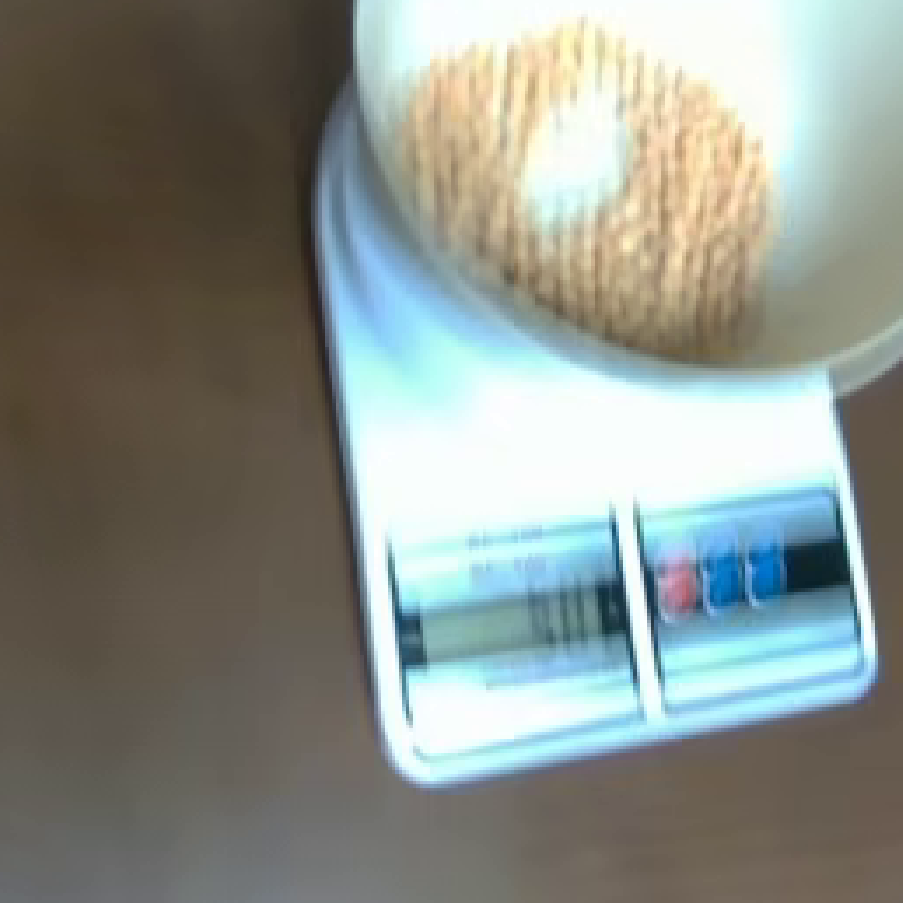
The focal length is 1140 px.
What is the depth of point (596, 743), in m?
0.311
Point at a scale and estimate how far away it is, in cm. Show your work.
Position in the image: (607, 537)
Opposite edges: (346, 444), (820, 376)
Size in pixels = sqrt((820 - 346)^2 + (444 - 376)^2) = 479 px
Actual size: about 12.4 cm
Distance = focal length * actual size / size in pixels = 1140 * 12.4 / 479 = 29.5 cm
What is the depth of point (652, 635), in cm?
32.1
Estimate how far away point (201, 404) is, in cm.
32.7
